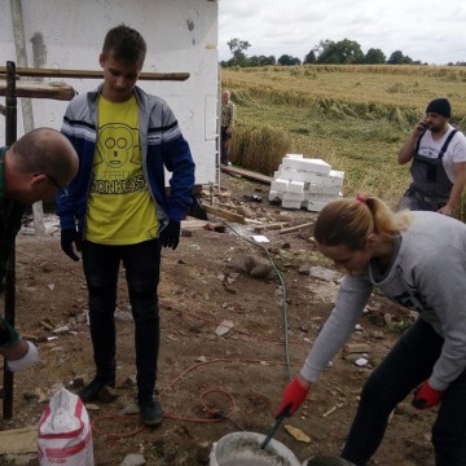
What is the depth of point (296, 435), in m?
3.26
